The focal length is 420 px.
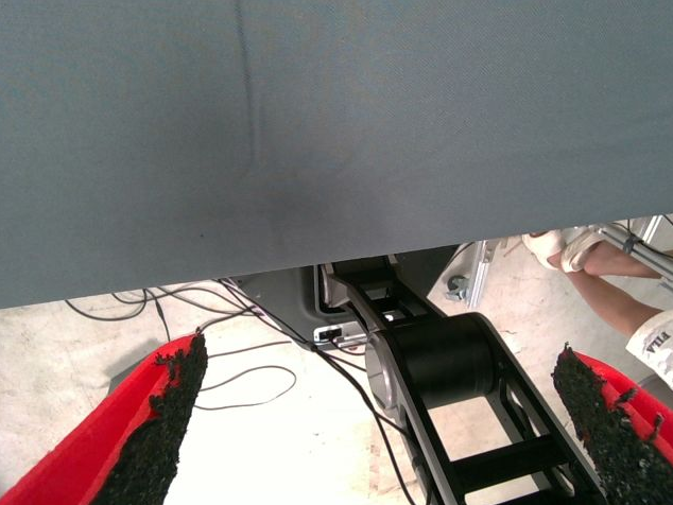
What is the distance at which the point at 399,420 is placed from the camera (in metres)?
0.533

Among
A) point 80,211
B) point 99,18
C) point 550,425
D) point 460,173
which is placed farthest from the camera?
point 550,425

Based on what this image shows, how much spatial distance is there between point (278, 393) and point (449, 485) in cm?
131.8

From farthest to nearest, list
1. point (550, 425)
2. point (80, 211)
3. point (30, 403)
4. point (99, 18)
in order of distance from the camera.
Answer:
1. point (30, 403)
2. point (550, 425)
3. point (80, 211)
4. point (99, 18)

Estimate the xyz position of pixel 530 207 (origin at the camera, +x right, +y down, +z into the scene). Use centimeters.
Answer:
(13.5, -3.2, 28.7)

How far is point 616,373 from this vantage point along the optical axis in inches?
3.28

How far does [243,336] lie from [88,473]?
144.3cm

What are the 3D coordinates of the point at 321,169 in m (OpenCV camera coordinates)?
(-0.009, -0.046, 0.232)

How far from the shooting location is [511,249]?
1560 millimetres

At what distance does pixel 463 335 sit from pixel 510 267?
114.5 cm

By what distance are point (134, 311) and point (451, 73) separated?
50.80 inches

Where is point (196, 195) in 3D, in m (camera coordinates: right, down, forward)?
(-0.074, -0.030, 0.221)

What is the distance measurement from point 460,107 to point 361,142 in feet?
0.200

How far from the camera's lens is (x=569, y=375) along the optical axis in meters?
0.091

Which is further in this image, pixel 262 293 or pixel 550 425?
pixel 262 293

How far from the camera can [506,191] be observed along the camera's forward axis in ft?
0.900

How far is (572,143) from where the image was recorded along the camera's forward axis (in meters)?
0.269

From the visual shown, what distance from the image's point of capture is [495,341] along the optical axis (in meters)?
0.571

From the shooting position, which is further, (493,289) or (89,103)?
(493,289)

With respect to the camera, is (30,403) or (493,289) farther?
(493,289)

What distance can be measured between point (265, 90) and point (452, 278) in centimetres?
140.2

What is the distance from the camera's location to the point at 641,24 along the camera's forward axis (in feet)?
0.785

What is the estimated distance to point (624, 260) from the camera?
1.261 m
